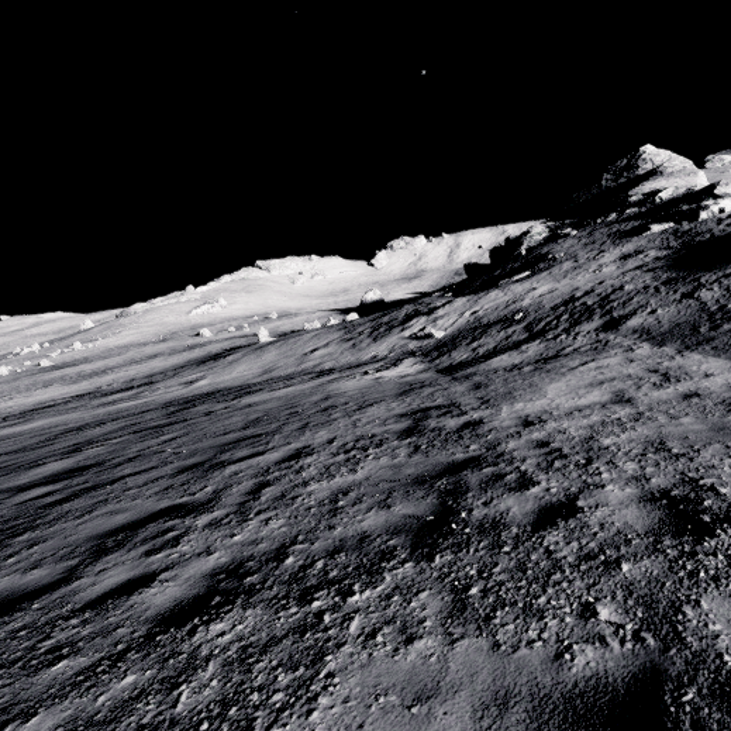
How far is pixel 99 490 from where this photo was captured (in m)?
8.37

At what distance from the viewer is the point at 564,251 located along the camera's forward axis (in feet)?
134

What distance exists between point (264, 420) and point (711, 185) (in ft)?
153

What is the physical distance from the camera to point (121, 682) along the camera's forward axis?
3.11 metres

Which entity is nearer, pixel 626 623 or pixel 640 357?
pixel 626 623

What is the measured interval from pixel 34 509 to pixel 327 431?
5.16m

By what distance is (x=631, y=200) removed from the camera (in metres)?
47.7

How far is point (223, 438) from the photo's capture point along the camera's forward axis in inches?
433

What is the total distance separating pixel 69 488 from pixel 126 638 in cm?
673

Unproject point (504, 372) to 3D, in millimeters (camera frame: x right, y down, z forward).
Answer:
(4189, 198, 13343)

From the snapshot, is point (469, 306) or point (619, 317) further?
point (469, 306)

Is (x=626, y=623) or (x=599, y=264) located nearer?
(x=626, y=623)

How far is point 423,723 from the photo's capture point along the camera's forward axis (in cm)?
232

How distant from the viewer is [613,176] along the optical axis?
63041mm

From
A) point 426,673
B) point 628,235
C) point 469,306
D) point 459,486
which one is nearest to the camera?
point 426,673

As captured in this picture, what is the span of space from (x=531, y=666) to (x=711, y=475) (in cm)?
335

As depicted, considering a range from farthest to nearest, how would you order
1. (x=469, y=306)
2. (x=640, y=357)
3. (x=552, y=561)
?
(x=469, y=306), (x=640, y=357), (x=552, y=561)

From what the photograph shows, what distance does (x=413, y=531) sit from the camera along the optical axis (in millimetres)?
4460

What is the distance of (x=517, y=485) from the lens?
5.11 meters

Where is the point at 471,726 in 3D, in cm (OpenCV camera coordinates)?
(52, 174, 225)

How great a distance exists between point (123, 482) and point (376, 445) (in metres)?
4.79

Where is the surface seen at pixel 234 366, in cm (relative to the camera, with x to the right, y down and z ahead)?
(-933, 5, 3276)

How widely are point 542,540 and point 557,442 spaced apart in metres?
2.88
